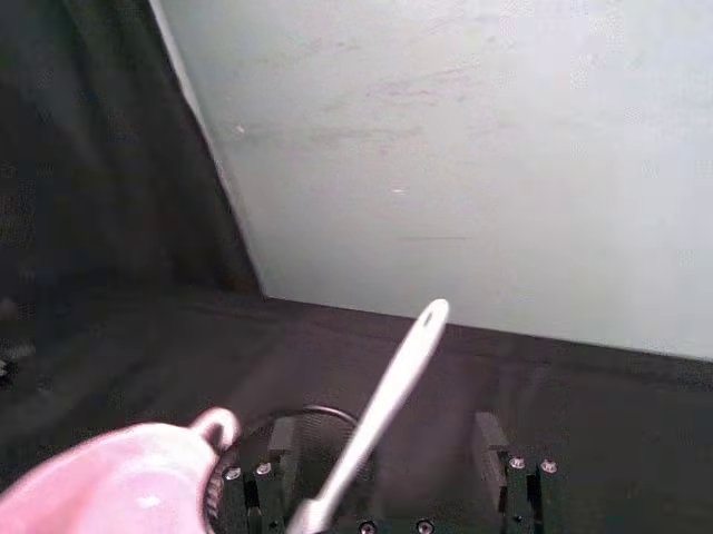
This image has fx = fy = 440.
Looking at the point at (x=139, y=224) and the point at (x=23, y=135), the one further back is the point at (x=139, y=224).
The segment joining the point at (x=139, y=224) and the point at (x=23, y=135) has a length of 24.7 cm.
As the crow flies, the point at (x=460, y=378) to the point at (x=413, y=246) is 44.4 cm.
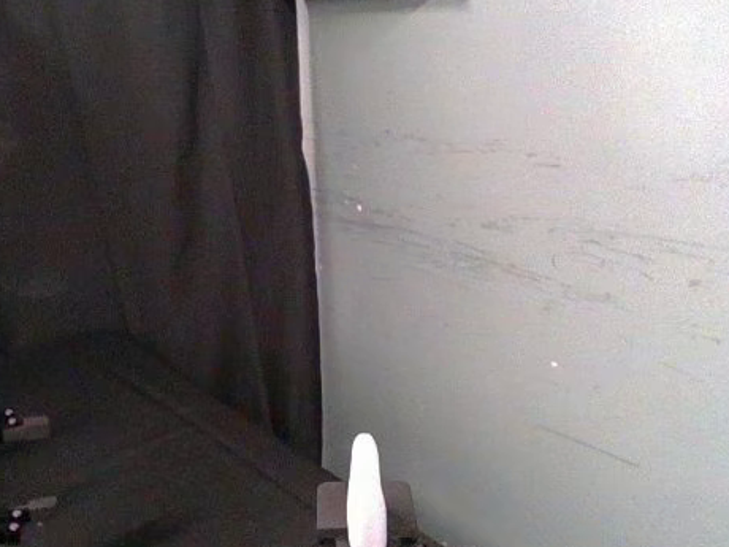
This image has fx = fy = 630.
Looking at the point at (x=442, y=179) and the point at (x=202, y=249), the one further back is the point at (x=202, y=249).
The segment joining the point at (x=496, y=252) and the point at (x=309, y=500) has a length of 38.2 cm.
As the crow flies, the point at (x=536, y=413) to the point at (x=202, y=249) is 54.3 cm.
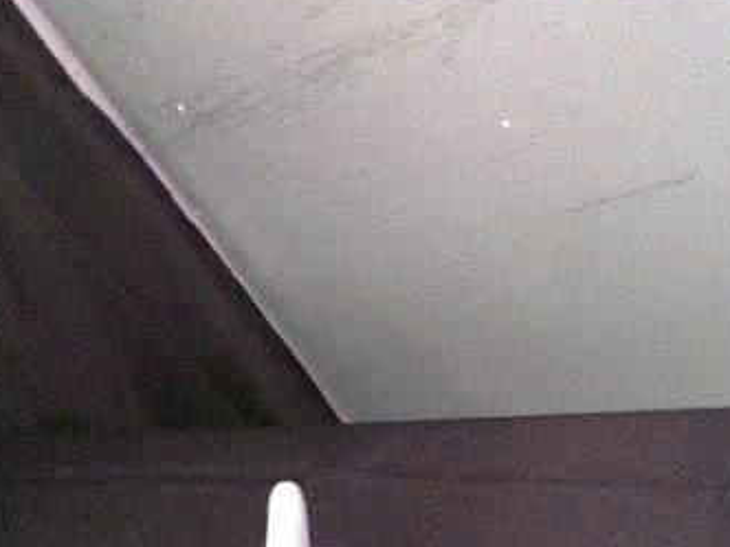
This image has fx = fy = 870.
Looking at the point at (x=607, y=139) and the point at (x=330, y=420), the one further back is the point at (x=330, y=420).
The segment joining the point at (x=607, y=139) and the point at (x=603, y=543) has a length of 39.8 cm.
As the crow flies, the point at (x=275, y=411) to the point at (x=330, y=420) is 7.3 cm.
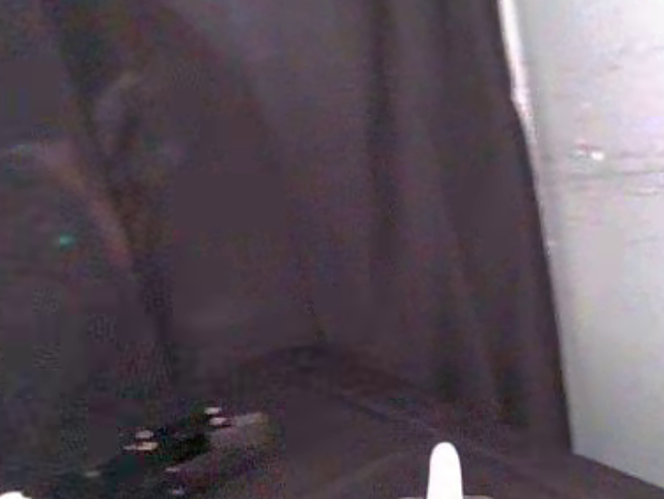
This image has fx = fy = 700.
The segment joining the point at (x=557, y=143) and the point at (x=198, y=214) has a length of 44.6 cm.
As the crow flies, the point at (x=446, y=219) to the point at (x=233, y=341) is 31.2 cm.
